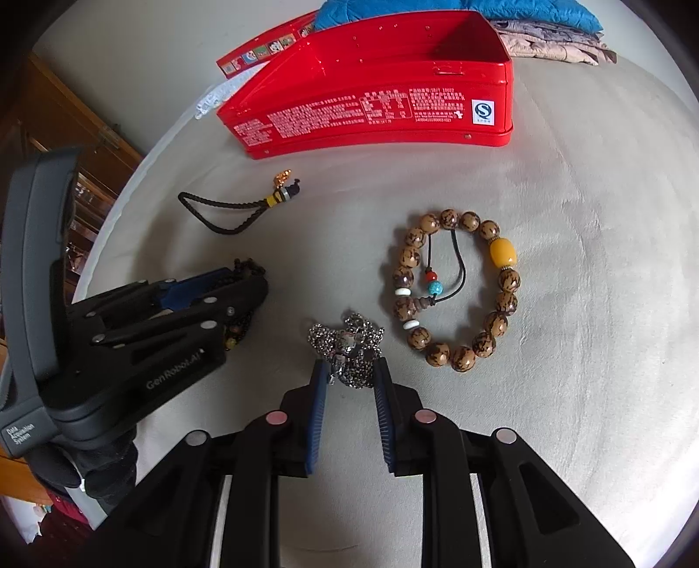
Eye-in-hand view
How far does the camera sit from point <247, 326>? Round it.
16 centimeters
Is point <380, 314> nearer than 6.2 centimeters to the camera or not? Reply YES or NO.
NO
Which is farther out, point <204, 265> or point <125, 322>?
Point <204, 265>
